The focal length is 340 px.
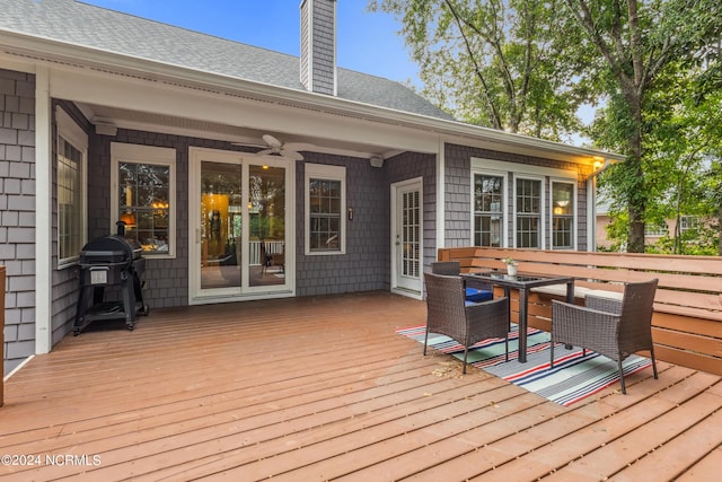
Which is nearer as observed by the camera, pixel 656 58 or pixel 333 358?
pixel 333 358

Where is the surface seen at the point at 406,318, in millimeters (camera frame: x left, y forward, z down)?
(-635, 4656, 1081)

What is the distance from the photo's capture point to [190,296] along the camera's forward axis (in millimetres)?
5391

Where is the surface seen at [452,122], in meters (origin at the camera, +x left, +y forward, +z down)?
(-1.40, 5.11, -1.80)

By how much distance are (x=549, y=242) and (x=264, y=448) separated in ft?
22.8

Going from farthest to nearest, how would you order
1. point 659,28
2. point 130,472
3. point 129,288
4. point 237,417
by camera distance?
1. point 659,28
2. point 129,288
3. point 237,417
4. point 130,472

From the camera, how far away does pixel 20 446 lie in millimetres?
1808

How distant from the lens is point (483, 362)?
305cm

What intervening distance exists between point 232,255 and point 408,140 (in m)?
3.50

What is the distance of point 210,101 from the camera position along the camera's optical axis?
152 inches

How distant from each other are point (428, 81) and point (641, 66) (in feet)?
25.2

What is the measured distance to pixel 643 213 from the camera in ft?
25.3

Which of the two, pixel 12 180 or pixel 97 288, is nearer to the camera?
pixel 12 180

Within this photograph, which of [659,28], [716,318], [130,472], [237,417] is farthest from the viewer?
[659,28]

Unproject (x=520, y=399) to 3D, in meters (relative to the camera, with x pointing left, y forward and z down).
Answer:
(-1.14, 2.39, 1.13)

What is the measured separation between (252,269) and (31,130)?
335 centimetres

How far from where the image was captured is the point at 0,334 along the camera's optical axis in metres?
2.16

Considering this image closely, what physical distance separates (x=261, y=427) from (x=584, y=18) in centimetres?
1102

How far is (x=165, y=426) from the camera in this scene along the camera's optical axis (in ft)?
6.61

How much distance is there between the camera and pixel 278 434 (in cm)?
193

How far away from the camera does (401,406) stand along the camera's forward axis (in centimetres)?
225

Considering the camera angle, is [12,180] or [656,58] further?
[656,58]

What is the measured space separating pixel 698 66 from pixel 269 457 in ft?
35.8
